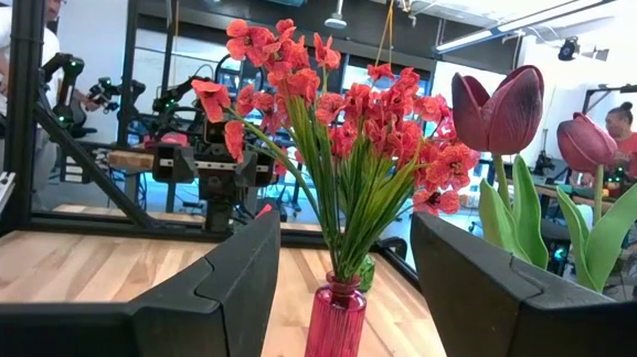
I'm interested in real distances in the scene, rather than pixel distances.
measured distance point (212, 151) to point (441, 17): 5147 mm.
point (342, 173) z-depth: 323 mm.
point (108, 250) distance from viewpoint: 633 mm.
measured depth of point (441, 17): 4857 mm.
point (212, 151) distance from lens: 590 mm.
